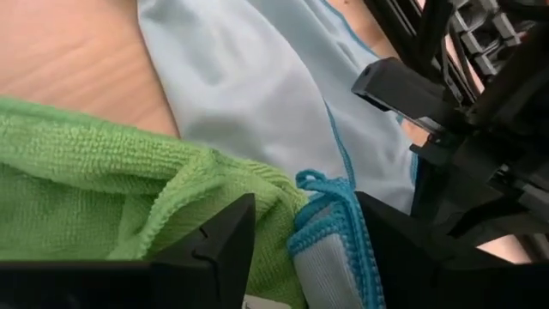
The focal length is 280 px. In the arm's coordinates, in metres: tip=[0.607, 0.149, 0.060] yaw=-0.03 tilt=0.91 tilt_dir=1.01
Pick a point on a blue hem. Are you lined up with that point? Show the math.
Blue hem: at (352, 232)
Going straight down, the gripper lands at: (288, 207)
Error right in the image ≈ 0.007 m
Error up in the image ≈ -0.013 m
Image right, in the arm's axes = (cos(yaw), sin(yaw)) = (cos(-0.03), sin(-0.03)) = (1.000, -0.030)
Image up, in the arm's axes = (-sin(yaw), cos(yaw)) = (0.030, 1.000)
Move = error right × image right + error up × image up = 0.007 × (1.000, -0.030) + (-0.013) × (0.030, 1.000) = (0.007, -0.013) m
New position = tip + move = (0.607, 0.149) + (0.007, -0.013) = (0.614, 0.136) m
Length of the move = √(0.007² + (-0.013)²) = 0.015 m
Lined up (within 0.02 m)? 0.015 < 0.02, so yes
